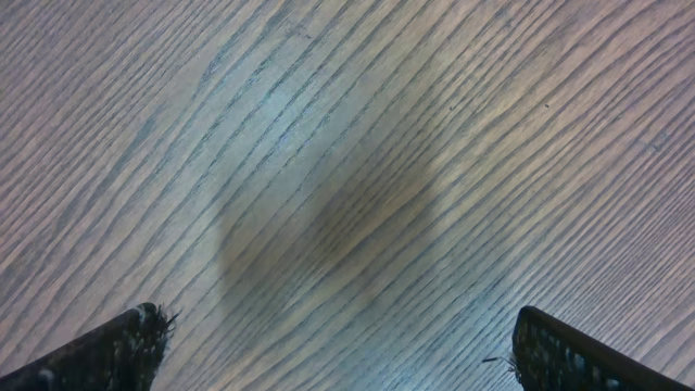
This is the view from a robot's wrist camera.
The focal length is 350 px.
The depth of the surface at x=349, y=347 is eight inches.
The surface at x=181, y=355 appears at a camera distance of seven inches.
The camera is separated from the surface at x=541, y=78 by seven inches.
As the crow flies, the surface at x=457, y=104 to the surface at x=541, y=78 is two inches.
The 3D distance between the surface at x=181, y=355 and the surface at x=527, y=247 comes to eight inches.
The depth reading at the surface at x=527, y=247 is eight inches.
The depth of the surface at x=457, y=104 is seven inches.
